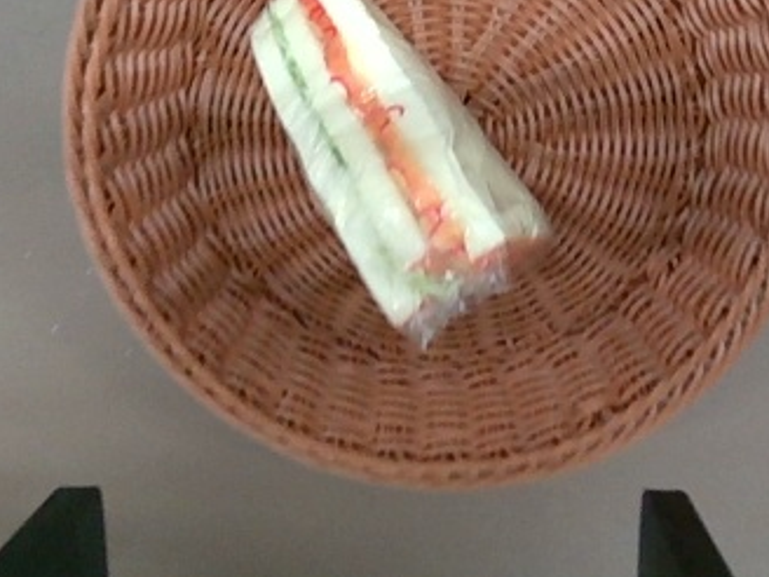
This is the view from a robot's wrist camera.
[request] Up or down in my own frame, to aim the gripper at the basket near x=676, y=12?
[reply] up
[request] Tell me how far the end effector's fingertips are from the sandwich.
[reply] 6.1 in
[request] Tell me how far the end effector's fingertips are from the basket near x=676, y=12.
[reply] 10.7 in
